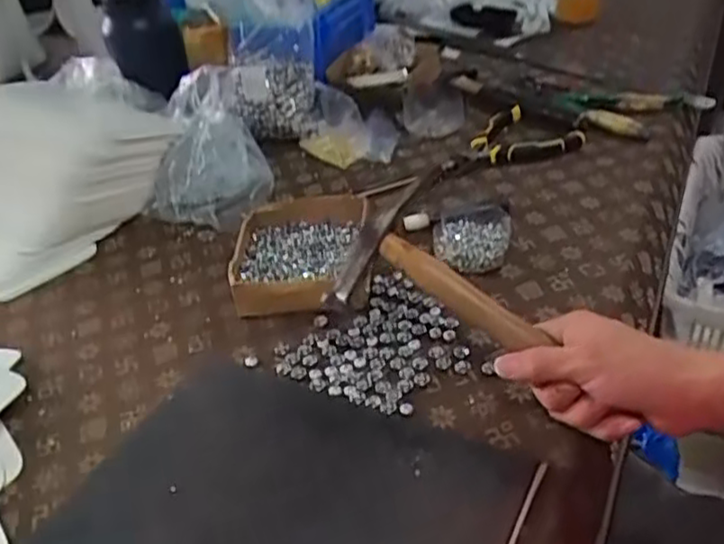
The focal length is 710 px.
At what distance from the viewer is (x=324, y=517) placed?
471 mm

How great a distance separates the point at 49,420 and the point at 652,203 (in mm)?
605

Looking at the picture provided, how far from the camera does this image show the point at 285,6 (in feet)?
3.463

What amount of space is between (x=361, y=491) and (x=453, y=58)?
771 millimetres

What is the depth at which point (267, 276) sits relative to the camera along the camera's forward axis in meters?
0.659

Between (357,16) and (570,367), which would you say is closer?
(570,367)

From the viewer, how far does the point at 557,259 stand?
66.3cm

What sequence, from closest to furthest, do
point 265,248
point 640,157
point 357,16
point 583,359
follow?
1. point 583,359
2. point 265,248
3. point 640,157
4. point 357,16

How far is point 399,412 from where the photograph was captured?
0.538 metres

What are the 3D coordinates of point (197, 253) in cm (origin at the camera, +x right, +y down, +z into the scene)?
(-17.0, -1.9, 73.2)

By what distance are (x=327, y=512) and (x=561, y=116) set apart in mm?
600

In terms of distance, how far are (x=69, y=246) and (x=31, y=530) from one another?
33.8 centimetres

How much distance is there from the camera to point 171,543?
0.464 meters

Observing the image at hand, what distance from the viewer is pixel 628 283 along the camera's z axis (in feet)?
2.073

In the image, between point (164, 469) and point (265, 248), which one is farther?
point (265, 248)

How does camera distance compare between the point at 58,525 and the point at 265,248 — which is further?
the point at 265,248

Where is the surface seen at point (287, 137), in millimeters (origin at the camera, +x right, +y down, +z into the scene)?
(-96, -175, 917)

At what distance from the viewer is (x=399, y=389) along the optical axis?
555mm

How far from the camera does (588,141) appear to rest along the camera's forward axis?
2.704 ft

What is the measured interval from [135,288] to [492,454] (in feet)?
1.253

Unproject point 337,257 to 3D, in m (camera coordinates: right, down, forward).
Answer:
(-0.024, -0.014, 0.686)

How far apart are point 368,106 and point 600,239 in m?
0.382

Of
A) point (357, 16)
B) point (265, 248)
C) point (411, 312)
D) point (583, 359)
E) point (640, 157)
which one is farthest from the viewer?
point (357, 16)
